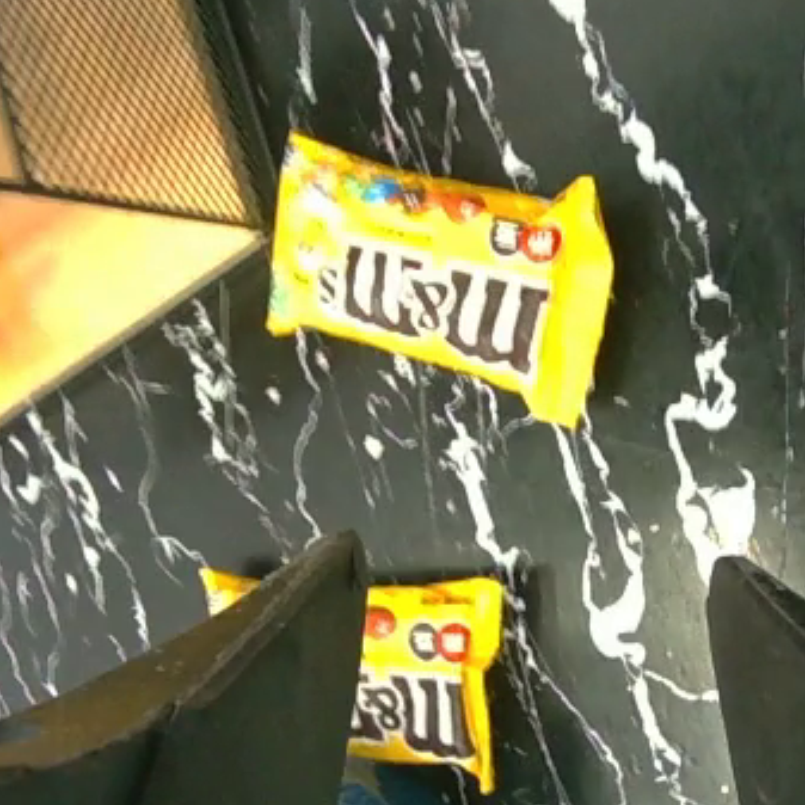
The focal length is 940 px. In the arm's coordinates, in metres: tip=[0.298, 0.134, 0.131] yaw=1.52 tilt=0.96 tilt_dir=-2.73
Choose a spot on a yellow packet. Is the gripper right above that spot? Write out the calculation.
Yellow packet: at (476, 280)
Spot straight below the gripper: (772, 506)
Gap right in the image: about -0.076 m
Gap up in the image: about 0.062 m
Image right, in the arm's axes = (cos(yaw), sin(yaw)) = (cos(1.52), sin(1.52)) = (0.051, 0.999)
Image up, in the arm's axes = (-sin(yaw), cos(yaw)) = (-0.999, 0.051)
Move = gap right * image right + gap up * image up = -0.076 * (0.051, 0.999) + 0.062 * (-0.999, 0.051) = (-0.066, -0.073) m
Goal = tip + move = (0.298, 0.134) + (-0.066, -0.073) = (0.232, 0.061) m
Length of the move = sqrt((-0.066)^2 + (-0.073)^2) = 0.098 m
Lined up (within 0.02 m)? 0.098 >= 0.02, so no
